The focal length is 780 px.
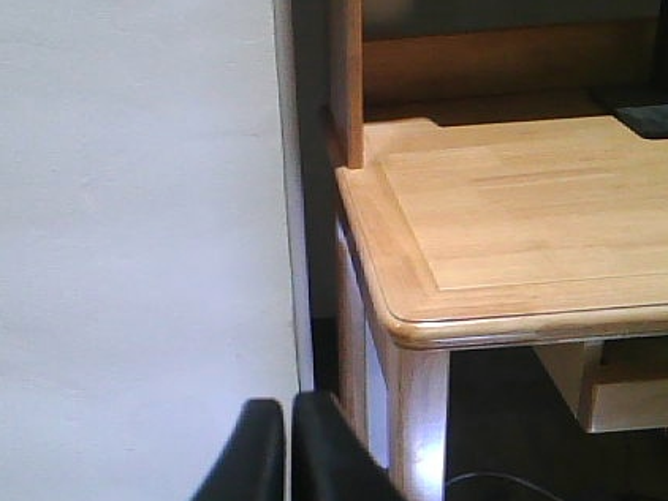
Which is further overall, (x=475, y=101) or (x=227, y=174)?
(x=475, y=101)

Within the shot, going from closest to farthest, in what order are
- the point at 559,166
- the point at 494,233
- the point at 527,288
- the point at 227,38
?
the point at 527,288 < the point at 494,233 < the point at 227,38 < the point at 559,166

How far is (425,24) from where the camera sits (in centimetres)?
99.2

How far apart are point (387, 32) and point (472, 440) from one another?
862mm

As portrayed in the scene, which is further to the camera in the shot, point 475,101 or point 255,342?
point 475,101

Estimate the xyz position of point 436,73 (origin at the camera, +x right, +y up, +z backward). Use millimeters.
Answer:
(126, 220, -992)

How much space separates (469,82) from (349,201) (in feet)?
1.156

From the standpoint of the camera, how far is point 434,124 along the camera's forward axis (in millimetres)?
918

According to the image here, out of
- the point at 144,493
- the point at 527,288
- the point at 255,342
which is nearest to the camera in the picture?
the point at 527,288

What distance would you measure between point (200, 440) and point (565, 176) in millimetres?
508

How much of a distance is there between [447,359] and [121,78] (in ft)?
1.311

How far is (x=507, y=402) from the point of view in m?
1.627

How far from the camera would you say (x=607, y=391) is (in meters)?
0.589

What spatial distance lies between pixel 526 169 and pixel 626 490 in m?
0.864

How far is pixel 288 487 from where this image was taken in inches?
4.19

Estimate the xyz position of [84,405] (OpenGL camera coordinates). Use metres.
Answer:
(-0.286, -0.179, -0.890)

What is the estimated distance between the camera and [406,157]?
82.4 cm

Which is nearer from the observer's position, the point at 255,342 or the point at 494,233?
the point at 494,233

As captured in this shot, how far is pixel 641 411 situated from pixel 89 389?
0.578 m

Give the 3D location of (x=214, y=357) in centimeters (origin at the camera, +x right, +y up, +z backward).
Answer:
(-13.4, -12.2, -87.9)

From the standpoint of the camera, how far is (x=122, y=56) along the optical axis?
2.357 ft

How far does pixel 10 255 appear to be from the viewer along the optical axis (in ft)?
2.620

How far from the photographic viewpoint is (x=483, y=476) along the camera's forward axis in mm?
1444
